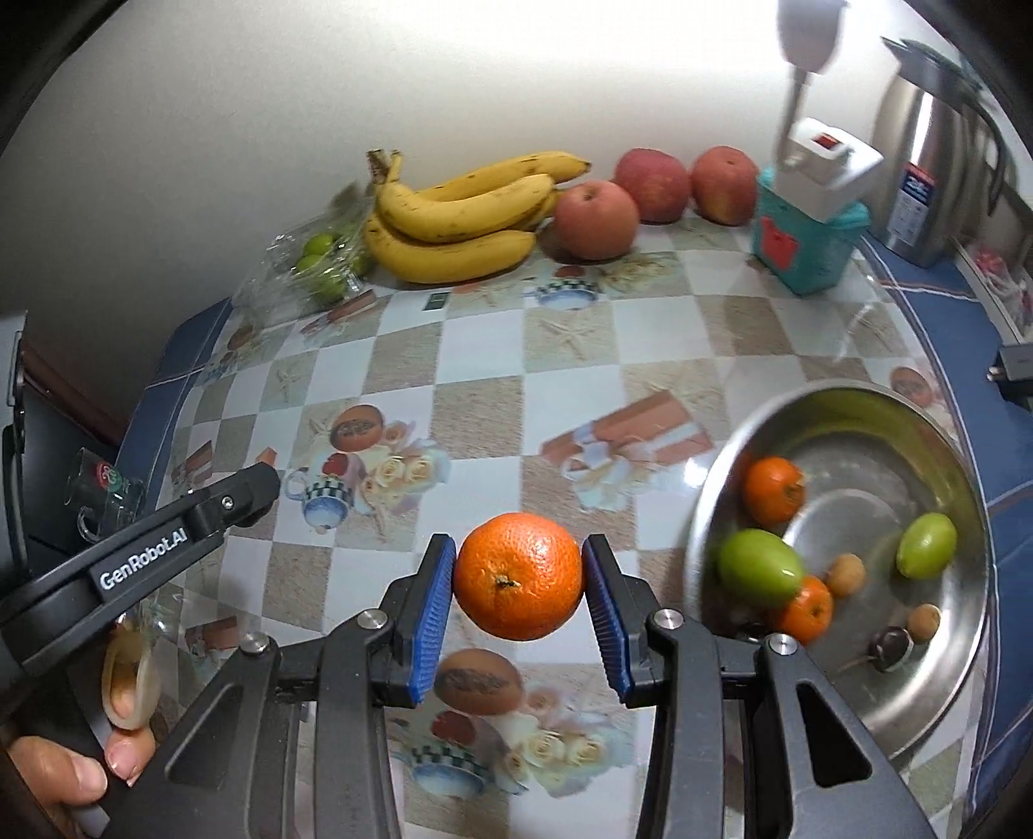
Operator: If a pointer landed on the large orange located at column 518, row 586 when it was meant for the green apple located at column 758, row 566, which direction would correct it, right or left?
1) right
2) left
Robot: 1
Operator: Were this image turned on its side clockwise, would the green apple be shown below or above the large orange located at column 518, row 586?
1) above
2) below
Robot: 2
